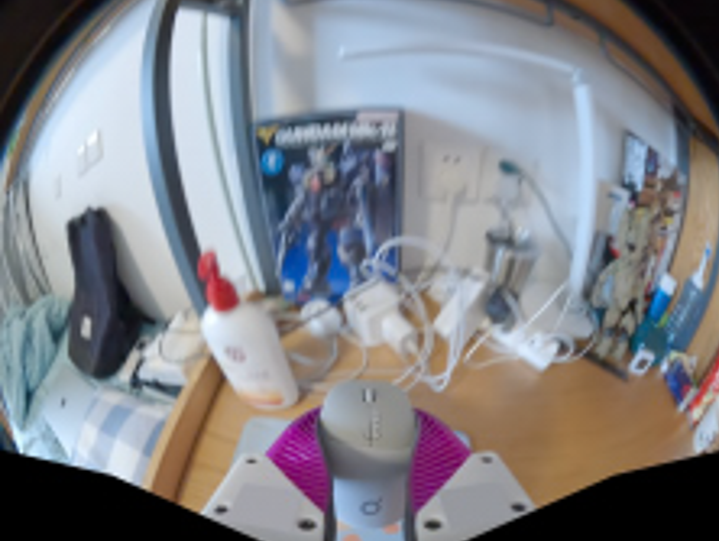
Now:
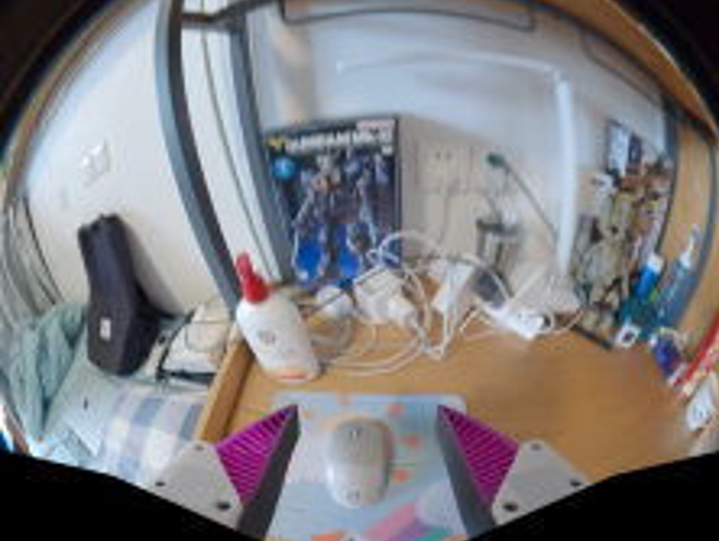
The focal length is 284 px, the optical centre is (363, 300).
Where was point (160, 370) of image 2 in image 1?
[134, 378]
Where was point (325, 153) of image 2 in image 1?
[319, 147]
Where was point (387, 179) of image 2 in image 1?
[387, 180]
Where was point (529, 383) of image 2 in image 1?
[540, 418]
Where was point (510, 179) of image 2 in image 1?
[523, 189]
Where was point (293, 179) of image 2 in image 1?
[281, 176]
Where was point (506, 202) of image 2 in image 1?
[519, 214]
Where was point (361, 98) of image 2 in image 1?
[363, 91]
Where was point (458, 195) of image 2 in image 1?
[466, 205]
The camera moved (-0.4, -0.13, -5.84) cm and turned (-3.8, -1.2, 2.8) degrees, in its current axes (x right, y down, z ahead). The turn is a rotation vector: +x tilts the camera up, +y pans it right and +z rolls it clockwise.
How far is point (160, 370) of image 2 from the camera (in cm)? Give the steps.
Same point in image 1: (134, 378)
Lens distortion: too large to triangulate
Depth ≈ 54.6 cm
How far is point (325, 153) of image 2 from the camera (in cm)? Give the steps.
Same point in image 1: (319, 147)
Lens distortion: too large to triangulate
Depth ≈ 34.9 cm
